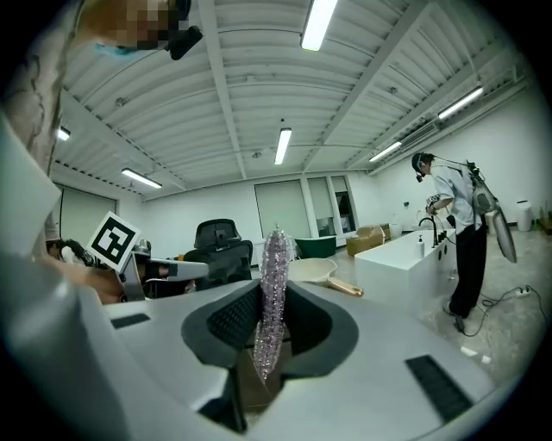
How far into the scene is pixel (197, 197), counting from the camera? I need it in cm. Approx. 362.2cm.
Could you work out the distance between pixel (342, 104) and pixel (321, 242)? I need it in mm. Approx. 3043mm.
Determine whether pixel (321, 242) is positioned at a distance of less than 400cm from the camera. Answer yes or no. Yes.
